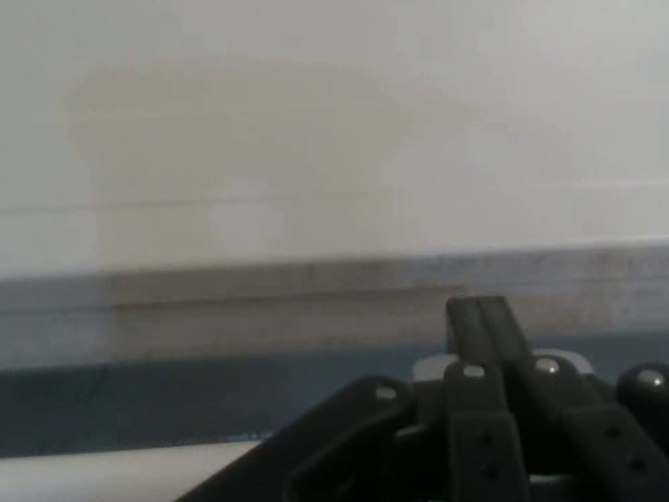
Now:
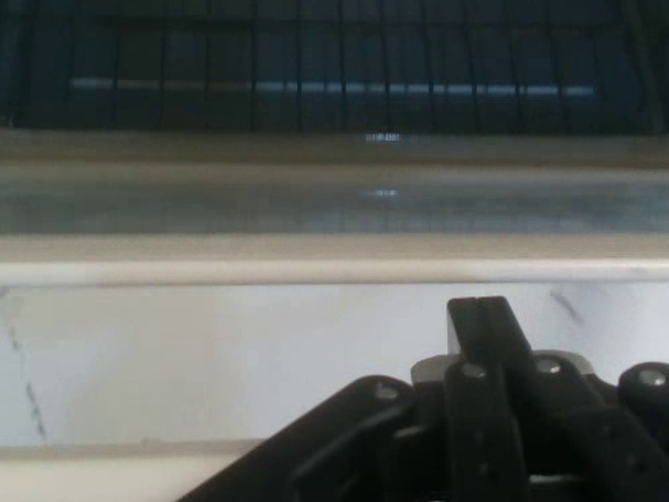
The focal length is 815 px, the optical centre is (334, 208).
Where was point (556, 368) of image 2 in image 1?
on the gripper
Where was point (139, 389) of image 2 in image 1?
out of view
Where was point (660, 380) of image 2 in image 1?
on the gripper
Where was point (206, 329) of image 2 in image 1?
out of view
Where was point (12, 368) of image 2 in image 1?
out of view
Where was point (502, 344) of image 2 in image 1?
on the gripper
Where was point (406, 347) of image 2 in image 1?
out of view
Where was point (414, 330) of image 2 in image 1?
out of view
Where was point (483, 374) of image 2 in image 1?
on the gripper
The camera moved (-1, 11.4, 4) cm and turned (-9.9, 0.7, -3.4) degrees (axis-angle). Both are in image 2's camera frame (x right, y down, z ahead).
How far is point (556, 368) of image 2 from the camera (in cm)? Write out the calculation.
Match in image 1: it moves with the camera, so can't triangulate
Estimated depth ~ 13.8 cm
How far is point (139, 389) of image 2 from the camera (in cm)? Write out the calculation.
Match in image 1: out of view, so can't triangulate
Estimated depth ~ 40.4 cm
